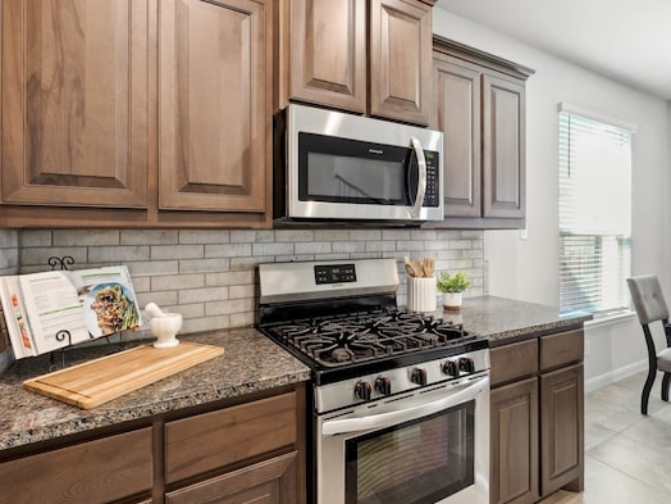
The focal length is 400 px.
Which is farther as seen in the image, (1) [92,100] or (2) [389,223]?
(2) [389,223]

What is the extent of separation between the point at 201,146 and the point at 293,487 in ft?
3.87

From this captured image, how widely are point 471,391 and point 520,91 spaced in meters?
1.78

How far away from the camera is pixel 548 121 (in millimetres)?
3049

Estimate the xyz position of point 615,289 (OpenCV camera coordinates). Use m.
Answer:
(2.58, 0.34, 3.71)

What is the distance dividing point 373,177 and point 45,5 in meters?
1.21

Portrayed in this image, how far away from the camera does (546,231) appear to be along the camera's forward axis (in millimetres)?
3049

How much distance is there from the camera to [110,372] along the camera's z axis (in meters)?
1.18

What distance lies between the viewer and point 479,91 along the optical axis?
2.17 metres

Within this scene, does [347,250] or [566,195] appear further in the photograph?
[566,195]

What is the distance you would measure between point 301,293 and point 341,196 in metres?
0.54

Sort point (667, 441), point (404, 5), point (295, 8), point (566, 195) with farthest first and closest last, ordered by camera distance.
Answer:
1. point (566, 195)
2. point (667, 441)
3. point (404, 5)
4. point (295, 8)

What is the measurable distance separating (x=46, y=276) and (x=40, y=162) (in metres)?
0.35

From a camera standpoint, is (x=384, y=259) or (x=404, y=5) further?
(x=384, y=259)

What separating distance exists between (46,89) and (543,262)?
3121 mm

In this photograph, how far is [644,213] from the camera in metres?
3.95

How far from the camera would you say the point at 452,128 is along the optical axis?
2.09m

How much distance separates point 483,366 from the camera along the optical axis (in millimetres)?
1642

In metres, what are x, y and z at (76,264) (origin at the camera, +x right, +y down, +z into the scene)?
(-0.96, 0.05, 1.47)

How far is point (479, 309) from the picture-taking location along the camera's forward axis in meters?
2.21

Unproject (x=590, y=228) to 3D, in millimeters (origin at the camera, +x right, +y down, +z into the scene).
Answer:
(2186, -200, 3433)

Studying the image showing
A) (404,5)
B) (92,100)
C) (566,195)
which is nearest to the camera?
(92,100)

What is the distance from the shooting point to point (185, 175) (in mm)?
1383
